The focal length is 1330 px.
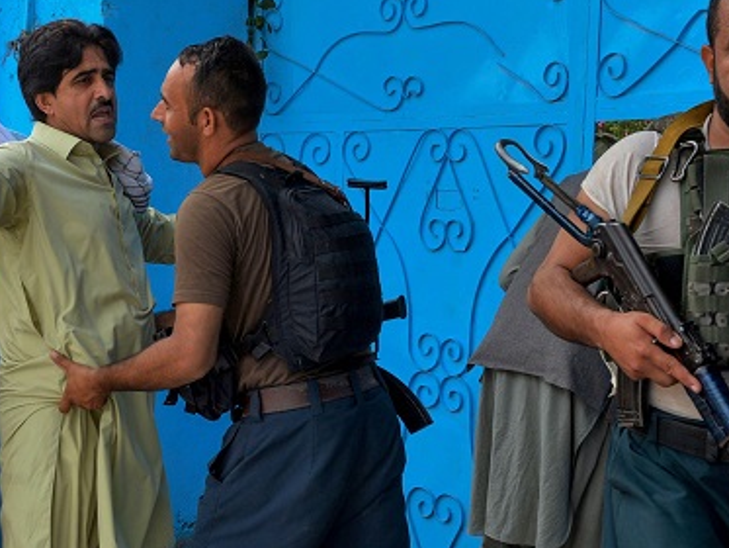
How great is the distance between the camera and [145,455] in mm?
3276

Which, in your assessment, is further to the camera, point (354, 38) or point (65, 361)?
point (354, 38)

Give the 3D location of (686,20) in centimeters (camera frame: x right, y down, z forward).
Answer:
(87, -68, 378)

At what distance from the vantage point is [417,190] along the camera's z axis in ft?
14.9

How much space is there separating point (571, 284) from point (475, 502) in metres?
1.44

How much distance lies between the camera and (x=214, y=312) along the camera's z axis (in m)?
2.93

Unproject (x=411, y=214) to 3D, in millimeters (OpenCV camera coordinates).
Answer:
(153, -197, 4548)

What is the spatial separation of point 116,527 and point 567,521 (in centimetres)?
138

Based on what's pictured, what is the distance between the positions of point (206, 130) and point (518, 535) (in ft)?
5.10

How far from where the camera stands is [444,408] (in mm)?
4474

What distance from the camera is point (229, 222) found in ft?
9.73

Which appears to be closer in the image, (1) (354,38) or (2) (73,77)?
(2) (73,77)

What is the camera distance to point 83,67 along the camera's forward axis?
10.5 ft

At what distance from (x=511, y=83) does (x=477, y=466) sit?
1194 millimetres

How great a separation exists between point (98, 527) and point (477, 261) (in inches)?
66.8

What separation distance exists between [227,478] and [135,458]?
291mm

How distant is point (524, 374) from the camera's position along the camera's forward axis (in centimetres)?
391

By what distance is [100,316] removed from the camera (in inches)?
125

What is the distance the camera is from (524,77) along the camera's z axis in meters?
4.20

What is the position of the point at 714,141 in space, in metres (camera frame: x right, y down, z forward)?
(0.67, -0.25, 2.66)
